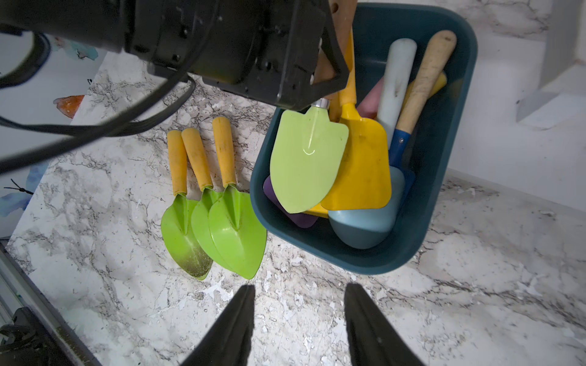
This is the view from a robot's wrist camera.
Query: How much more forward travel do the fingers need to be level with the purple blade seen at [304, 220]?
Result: 12.5 centimetres
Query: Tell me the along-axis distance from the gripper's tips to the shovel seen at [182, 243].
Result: 14.5 centimetres
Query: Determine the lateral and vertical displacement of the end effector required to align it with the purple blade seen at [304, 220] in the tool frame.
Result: right: 1.0 centimetres and down: 5.0 centimetres
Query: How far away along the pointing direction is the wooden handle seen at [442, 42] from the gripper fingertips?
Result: 15.7 centimetres
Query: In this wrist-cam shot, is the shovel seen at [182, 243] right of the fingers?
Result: no
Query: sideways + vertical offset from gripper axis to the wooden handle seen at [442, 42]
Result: right: 13.3 centimetres and up: 11.0 centimetres
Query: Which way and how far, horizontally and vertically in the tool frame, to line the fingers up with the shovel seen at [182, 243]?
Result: left: 15.0 centimetres and down: 10.1 centimetres
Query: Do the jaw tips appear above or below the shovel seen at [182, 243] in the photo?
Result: below
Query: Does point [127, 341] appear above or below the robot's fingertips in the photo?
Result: below
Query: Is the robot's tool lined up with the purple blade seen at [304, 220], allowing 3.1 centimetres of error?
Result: no
